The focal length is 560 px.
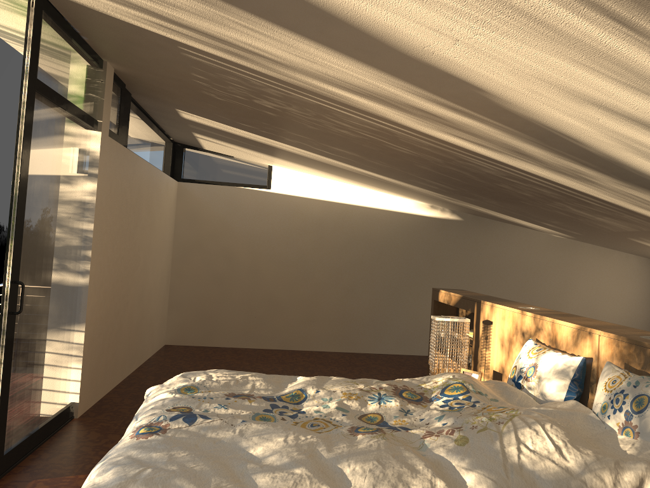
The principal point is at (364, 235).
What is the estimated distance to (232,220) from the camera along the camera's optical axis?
6929mm

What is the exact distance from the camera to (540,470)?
1710mm

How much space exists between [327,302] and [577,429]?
5138mm

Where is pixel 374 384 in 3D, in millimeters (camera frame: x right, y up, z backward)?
(48, -722, -2732)

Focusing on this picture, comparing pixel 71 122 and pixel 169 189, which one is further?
pixel 169 189

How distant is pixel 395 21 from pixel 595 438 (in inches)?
69.9

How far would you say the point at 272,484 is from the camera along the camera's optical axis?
1588 millimetres

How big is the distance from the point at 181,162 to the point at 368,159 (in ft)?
9.29

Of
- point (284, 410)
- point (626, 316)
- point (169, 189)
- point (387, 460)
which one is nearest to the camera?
point (387, 460)

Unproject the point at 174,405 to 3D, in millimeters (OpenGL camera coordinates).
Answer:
(-769, -685, -2269)

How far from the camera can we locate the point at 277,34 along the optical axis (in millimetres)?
2730

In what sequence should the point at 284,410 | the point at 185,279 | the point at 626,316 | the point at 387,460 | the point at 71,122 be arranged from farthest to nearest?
the point at 626,316 > the point at 185,279 > the point at 71,122 > the point at 284,410 > the point at 387,460

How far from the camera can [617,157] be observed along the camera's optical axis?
3.46 m

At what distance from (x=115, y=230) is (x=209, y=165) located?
2.72m

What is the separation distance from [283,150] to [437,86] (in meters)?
3.13

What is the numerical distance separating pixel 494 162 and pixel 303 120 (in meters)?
1.50

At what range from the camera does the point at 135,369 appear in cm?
538

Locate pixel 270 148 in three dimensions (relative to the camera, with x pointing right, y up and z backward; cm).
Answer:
(-99, 91, -588)

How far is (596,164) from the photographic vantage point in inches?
147

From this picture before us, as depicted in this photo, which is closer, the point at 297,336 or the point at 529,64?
the point at 529,64

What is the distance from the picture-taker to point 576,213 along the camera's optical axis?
5648 mm

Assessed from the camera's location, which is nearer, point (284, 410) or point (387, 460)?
point (387, 460)

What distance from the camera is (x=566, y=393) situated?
263 centimetres
